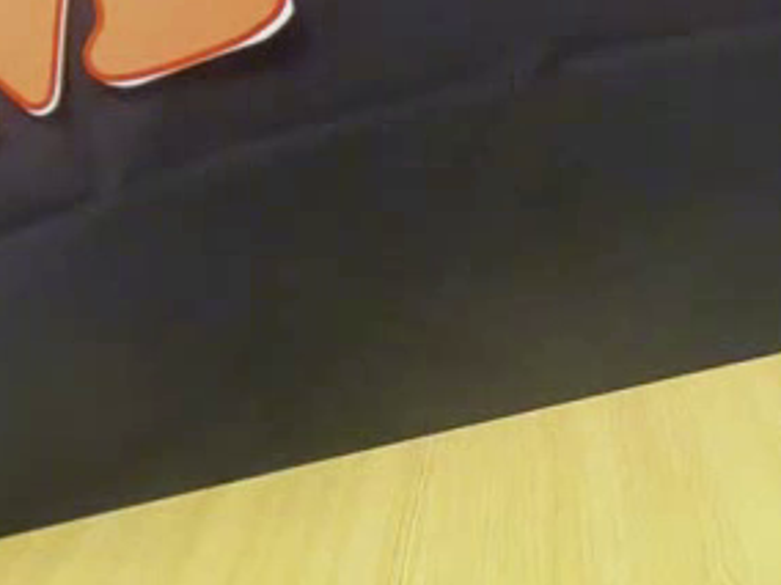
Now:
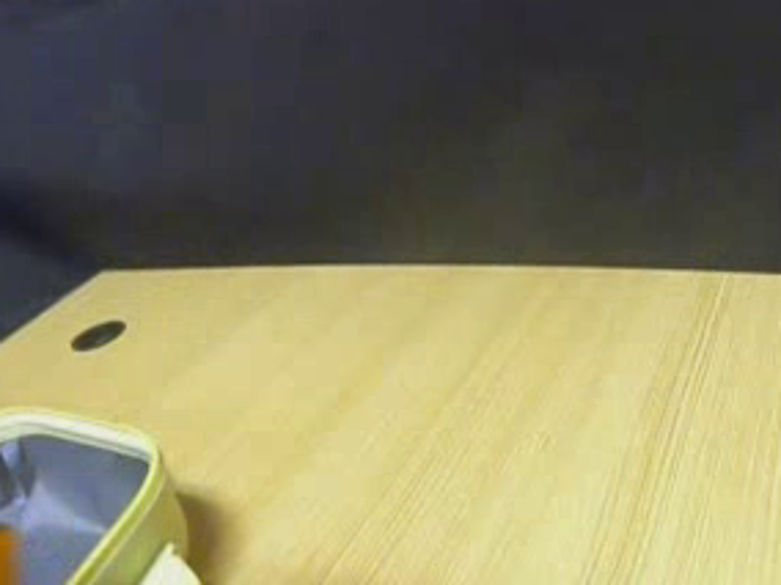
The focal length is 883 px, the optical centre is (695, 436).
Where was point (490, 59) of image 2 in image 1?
[160, 302]
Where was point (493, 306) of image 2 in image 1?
[239, 513]
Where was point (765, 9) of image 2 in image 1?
[365, 202]
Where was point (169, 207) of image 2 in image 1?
out of view
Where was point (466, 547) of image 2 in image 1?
out of view
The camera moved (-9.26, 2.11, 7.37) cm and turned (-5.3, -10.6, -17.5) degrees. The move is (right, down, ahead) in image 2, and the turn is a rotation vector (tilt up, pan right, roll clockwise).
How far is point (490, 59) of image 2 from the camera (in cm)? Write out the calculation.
Same point in image 1: (160, 302)
Lens distortion: too large to triangulate
Estimated depth ≈ 52.6 cm
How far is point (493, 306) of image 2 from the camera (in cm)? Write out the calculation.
Same point in image 1: (239, 513)
Lens distortion: too large to triangulate
Estimated depth ≈ 61.8 cm
